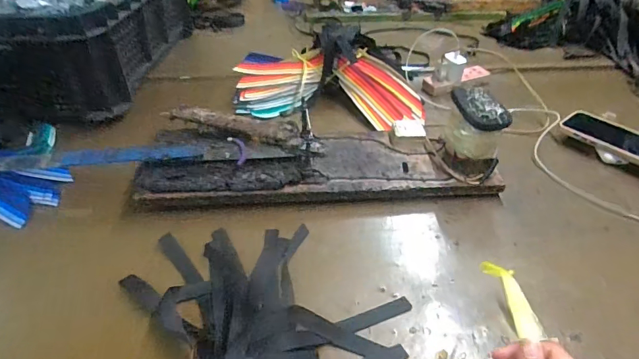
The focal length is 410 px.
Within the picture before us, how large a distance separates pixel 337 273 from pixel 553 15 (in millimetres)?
920

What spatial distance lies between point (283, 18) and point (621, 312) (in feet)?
3.532

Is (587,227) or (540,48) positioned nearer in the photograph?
(587,227)

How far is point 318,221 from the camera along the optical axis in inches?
21.38

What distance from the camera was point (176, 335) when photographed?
1.362 ft

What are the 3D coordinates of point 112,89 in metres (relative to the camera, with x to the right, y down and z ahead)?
(-0.367, -0.159, 0.729)

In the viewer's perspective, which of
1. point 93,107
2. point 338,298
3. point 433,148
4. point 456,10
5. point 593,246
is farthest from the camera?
point 456,10

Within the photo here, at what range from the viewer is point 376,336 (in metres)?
0.420

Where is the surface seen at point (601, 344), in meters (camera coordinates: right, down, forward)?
(0.286, 0.168, 0.418)

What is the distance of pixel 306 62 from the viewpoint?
810 millimetres

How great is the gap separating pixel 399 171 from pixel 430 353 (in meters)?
0.263

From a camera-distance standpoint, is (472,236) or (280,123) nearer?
(472,236)

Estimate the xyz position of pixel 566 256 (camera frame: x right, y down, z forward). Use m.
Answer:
(0.302, 0.094, 0.503)

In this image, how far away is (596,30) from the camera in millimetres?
966

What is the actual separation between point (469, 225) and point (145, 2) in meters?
0.736

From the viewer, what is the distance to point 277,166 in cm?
58.2

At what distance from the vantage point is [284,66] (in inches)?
32.74

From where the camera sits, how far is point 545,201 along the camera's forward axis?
58.9 centimetres

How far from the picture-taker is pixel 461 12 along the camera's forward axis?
3.940 feet

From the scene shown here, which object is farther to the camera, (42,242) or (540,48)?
(540,48)

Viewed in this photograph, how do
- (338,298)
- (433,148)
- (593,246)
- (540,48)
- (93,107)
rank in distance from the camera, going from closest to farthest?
(338,298) → (593,246) → (433,148) → (93,107) → (540,48)

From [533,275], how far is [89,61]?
732 mm

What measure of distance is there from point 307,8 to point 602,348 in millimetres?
1134
